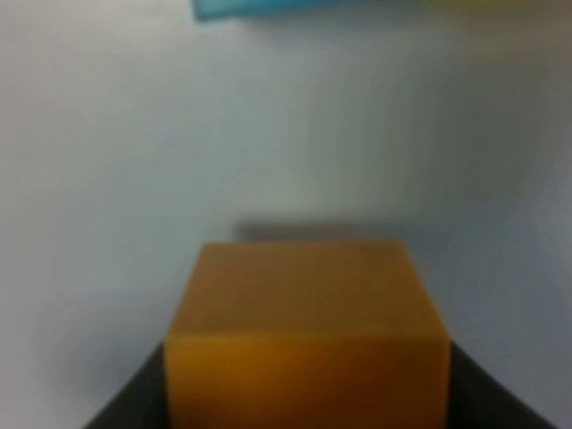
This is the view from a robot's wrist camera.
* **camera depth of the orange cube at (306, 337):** 0.099 m
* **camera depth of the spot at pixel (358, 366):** 0.101 m
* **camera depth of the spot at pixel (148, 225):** 0.145 m
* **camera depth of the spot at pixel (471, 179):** 0.143 m
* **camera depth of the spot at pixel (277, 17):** 0.130 m
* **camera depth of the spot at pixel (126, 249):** 0.147 m
